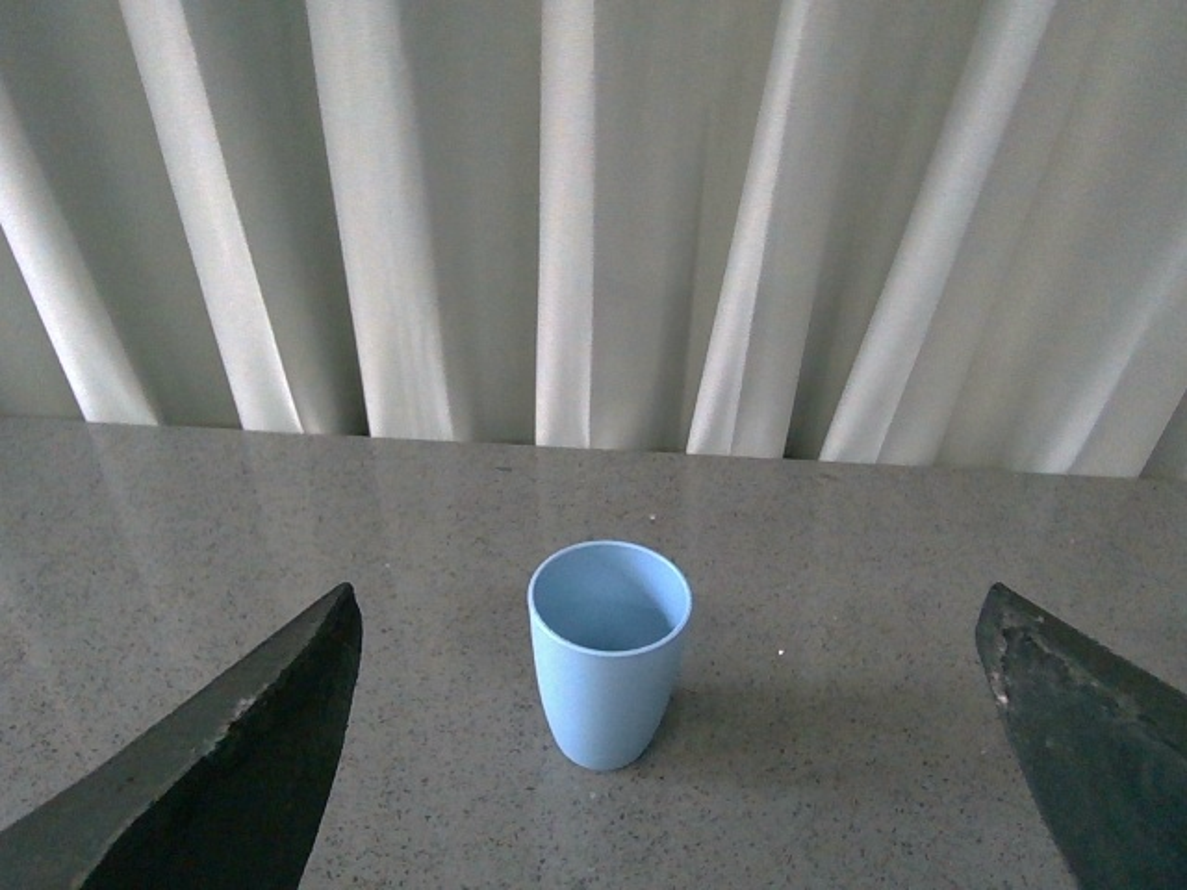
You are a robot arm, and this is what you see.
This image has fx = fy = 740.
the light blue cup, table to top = 10.6 cm
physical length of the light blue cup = 11.8 cm
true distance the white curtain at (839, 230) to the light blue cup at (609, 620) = 34.9 cm
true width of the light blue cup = 6.9 cm
